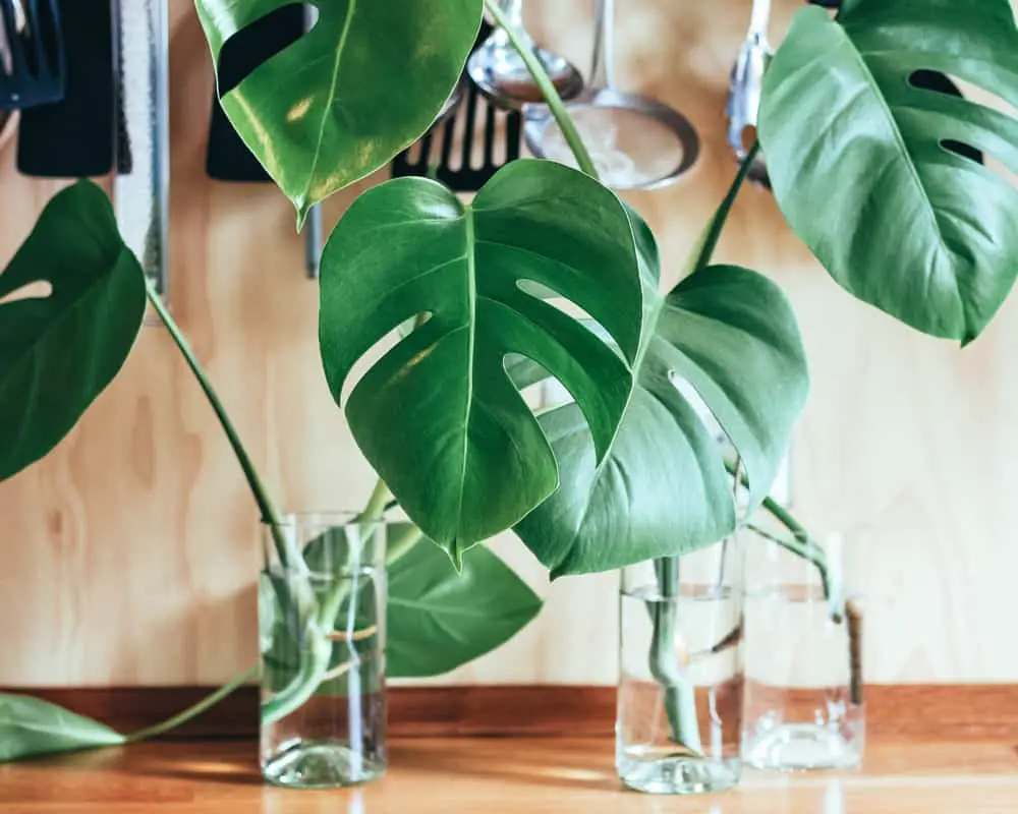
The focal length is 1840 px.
The distance between the camera and the plant stem located at x=229, y=429 comes out to 94.8 centimeters.
Measured point to point, the clear drinking glass located at x=324, y=652 and the plant stem located at x=229, y=429 are 13.1 centimeters apart.
Between point x=118, y=11 and the leaf with holes located at x=472, y=335, the nearer to the camera turns out to be the leaf with holes located at x=472, y=335.
